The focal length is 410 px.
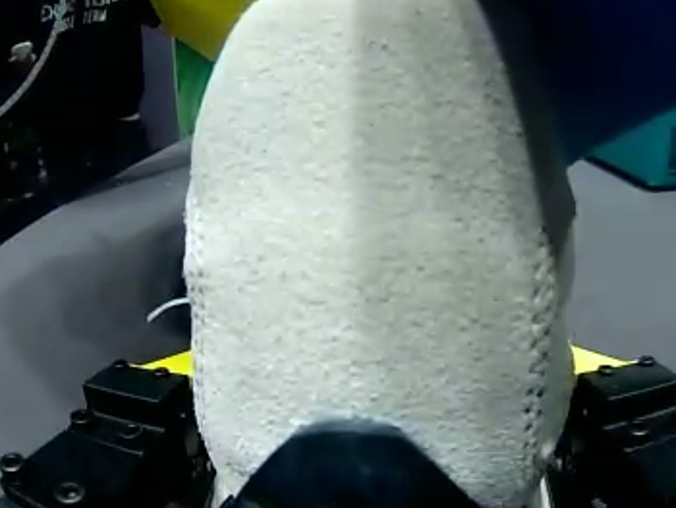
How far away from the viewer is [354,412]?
0.06 meters

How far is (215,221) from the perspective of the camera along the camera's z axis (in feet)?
0.21

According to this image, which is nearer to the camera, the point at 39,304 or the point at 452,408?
the point at 452,408

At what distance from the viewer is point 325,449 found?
0.05 metres

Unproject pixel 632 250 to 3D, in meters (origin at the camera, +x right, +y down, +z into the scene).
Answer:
(0.184, 0.004, 0.211)

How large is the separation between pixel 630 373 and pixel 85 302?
250 millimetres

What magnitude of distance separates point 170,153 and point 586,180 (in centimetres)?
56.9

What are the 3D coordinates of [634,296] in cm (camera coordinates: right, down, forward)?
(15.0, 2.7, 17.0)

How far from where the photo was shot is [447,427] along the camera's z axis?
5.5cm

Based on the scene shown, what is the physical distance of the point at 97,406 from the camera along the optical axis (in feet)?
0.23

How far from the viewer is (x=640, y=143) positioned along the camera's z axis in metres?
0.30

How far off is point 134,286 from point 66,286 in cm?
5.4

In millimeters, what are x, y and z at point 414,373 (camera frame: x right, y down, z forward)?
(10, 17, 55)

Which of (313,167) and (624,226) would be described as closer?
(313,167)

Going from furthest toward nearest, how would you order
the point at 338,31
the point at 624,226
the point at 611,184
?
the point at 611,184, the point at 624,226, the point at 338,31

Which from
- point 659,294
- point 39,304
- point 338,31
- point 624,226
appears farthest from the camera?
point 624,226

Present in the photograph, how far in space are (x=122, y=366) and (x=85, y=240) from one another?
26.2 cm

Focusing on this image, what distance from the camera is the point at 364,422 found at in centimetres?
5.5

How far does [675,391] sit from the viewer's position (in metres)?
0.06

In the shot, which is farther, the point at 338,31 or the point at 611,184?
the point at 611,184

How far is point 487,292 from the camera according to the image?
0.06 meters

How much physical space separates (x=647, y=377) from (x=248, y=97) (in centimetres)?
9.5

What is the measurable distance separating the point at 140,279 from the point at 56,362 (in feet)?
0.28
